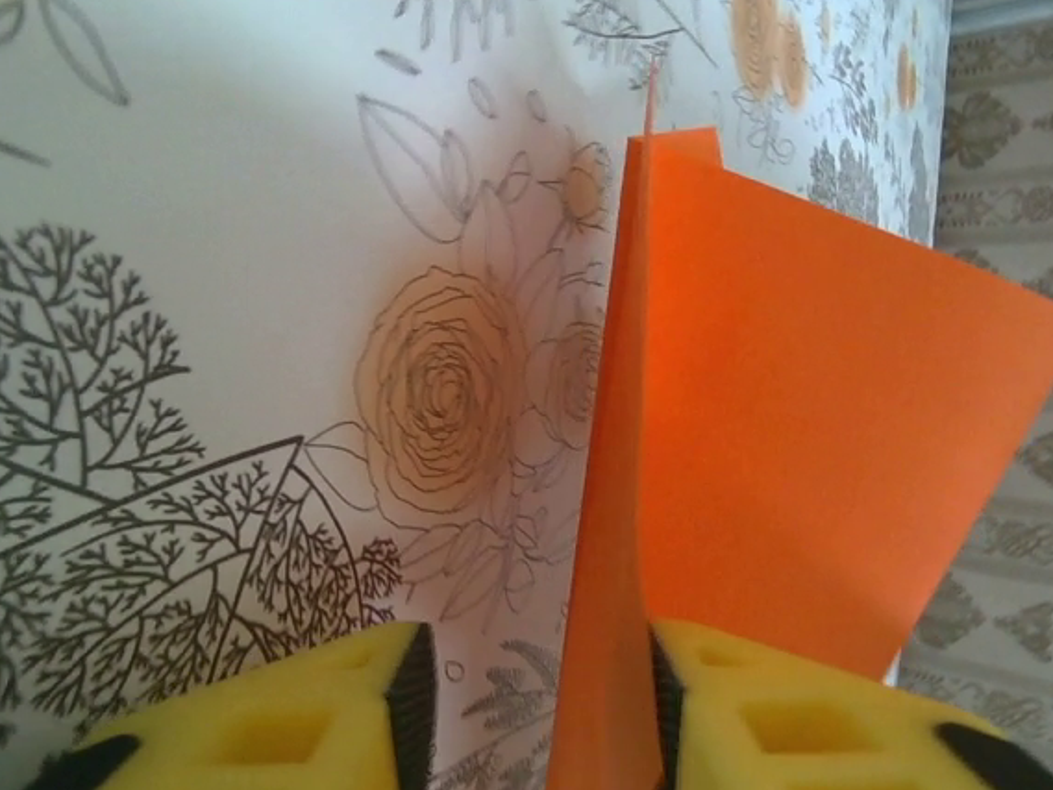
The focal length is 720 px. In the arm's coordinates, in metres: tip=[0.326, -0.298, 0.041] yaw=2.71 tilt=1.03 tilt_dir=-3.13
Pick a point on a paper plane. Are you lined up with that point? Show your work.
Paper plane: pixel (794, 444)
Spot straight below the gripper: (396, 613)
Offset right in the picture: about 0.035 m
Offset up in the picture: about 0.024 m
Picture right, in the arm's axes = (cos(yaw), sin(yaw)) = (cos(2.71), sin(2.71)) = (-0.908, 0.418)
Picture up, in the arm's axes = (-sin(yaw), cos(yaw)) = (-0.418, -0.908)
Move = offset right * picture right + offset up * picture up = 0.035 * (-0.908, 0.418) + 0.024 * (-0.418, -0.908) = (-0.042, -0.007) m
New position = tip + move = (0.326, -0.298) + (-0.042, -0.007) = (0.284, -0.305) m
Length of the move = sqrt((-0.042)^2 + (-0.007)^2) = 0.043 m
Lined up (within 0.02 m)? 0.043 >= 0.02, so no
